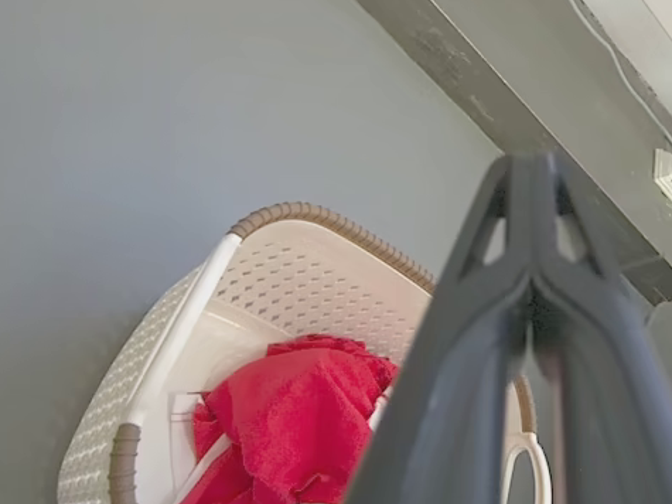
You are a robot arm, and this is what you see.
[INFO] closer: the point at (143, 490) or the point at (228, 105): The point at (143, 490)
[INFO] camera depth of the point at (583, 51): 93 centimetres
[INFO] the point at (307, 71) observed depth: 69 centimetres
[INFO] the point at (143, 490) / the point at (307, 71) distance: 39 centimetres
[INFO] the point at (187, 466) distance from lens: 53 centimetres
